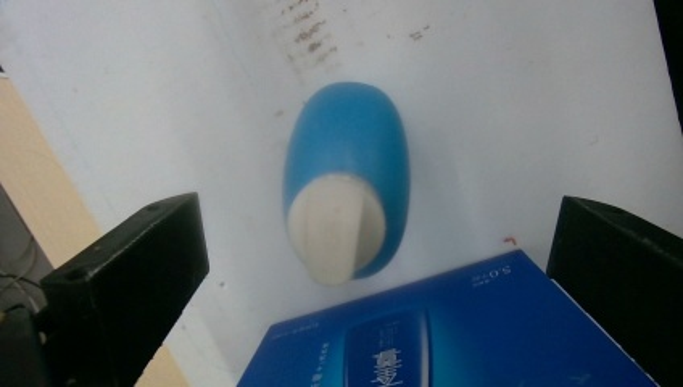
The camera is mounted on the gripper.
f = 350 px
Q: The box at pixel (x=482, y=326) would linger in the frame longest under a pan in which direction, left or right? Answer in JSON.
A: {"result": "right"}
Q: Looking at this photo's reflection in a mirror, which side of the picture is the box at pixel (x=482, y=326) on, left or right? Answer in JSON.
A: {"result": "left"}
